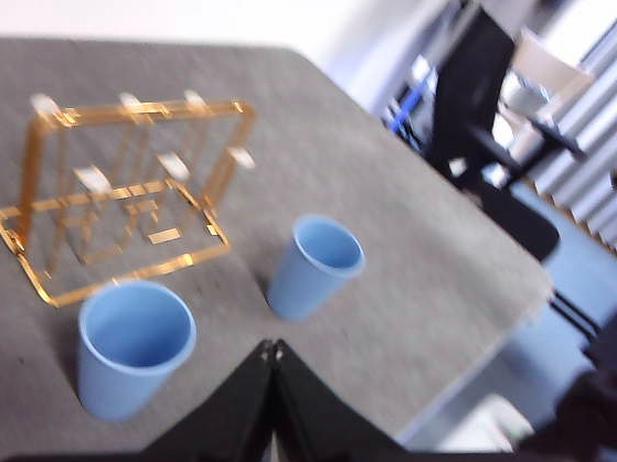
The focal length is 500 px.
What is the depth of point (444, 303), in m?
0.728
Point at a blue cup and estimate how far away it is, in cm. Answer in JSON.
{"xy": [137, 326], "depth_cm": 42.7}
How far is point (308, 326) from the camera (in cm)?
58.9
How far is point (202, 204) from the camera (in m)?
0.654
